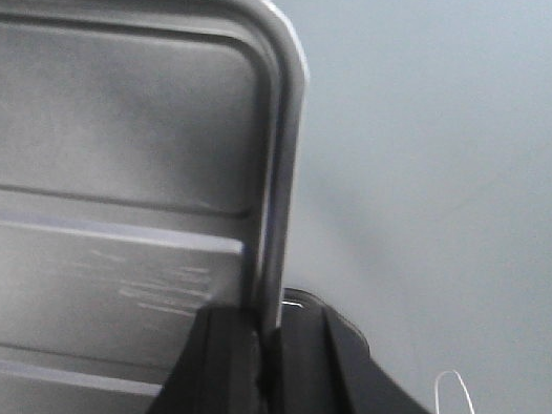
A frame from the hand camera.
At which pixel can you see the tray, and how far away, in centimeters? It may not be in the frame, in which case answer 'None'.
[92, 126], 10.8 centimeters
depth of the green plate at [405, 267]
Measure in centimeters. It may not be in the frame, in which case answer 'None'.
None
